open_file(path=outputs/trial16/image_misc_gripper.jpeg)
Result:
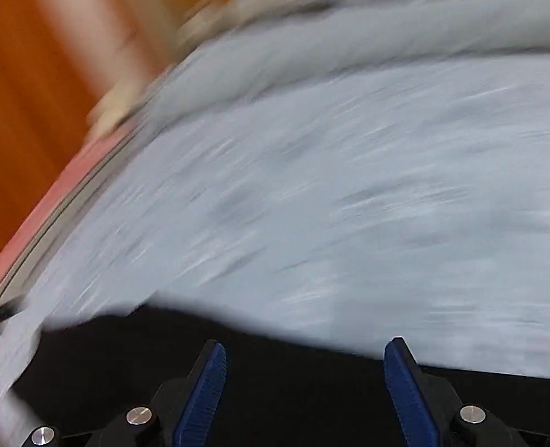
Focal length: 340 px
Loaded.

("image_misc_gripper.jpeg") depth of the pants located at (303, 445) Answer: 21.4 cm.
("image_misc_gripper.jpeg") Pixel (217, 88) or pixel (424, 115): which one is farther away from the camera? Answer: Pixel (217, 88).
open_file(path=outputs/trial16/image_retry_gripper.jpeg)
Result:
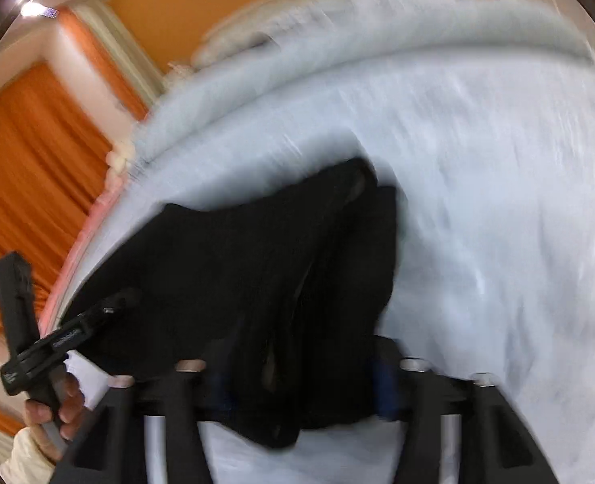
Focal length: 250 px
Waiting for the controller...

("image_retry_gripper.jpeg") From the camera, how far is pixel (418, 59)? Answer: 40.6 cm.
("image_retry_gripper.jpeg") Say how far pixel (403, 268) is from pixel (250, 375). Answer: 10.7 cm.
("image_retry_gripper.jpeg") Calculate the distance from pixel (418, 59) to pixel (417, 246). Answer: 53.4 cm.
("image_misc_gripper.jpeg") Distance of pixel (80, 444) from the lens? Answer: 6.6 cm.
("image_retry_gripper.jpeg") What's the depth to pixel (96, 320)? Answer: 15.8 cm.
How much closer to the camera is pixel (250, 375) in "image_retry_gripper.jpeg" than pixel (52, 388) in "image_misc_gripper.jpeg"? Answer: 31.9 cm.
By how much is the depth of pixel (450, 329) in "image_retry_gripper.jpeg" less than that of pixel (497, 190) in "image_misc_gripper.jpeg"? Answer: 20.1 cm.
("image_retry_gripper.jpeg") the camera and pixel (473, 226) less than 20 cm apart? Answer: Yep.
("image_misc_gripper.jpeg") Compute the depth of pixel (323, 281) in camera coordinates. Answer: 32.8 cm.
